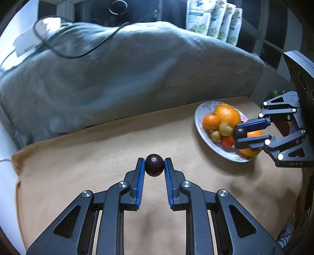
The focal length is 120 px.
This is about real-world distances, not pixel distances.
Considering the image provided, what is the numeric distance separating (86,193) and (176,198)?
0.206 feet

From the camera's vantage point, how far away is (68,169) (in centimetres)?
17.4

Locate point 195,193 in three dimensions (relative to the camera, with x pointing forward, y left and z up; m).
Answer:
(0.070, -0.027, -0.042)

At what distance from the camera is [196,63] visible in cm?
20.1

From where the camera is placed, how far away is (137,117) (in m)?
0.257

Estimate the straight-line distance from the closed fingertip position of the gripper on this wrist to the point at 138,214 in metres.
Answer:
0.094

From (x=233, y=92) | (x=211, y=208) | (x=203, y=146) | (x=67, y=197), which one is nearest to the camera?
(x=211, y=208)

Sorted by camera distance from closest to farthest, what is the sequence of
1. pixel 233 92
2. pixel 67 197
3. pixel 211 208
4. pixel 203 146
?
pixel 211 208 < pixel 67 197 < pixel 203 146 < pixel 233 92

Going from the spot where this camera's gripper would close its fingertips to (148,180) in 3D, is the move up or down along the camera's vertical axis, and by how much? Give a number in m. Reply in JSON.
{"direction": "down", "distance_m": 0.046}

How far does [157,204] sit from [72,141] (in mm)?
203

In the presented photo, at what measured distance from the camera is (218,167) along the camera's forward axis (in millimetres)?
202

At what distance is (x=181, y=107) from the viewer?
27.8 centimetres

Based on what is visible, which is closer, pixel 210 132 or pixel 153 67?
pixel 153 67

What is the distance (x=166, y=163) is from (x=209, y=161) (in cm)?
13.7

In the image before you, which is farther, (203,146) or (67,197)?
(203,146)

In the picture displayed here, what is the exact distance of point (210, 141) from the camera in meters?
0.216

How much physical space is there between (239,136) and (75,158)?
0.277 meters

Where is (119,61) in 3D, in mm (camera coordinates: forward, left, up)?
(159, 54, 108)

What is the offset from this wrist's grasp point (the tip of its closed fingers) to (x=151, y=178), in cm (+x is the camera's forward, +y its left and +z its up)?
(5.5, 0.4, -4.4)

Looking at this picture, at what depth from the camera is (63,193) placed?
144 millimetres

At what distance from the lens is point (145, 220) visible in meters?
0.141

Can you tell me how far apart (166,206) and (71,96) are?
23.2 cm

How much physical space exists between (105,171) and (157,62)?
0.205 m

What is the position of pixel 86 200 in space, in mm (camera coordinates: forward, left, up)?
(60, 44, -46)

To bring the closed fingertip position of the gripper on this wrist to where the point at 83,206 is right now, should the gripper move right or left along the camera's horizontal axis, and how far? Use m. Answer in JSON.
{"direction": "left", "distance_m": 0.045}

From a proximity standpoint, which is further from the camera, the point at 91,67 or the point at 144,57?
the point at 144,57

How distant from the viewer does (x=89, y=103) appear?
0.587 ft
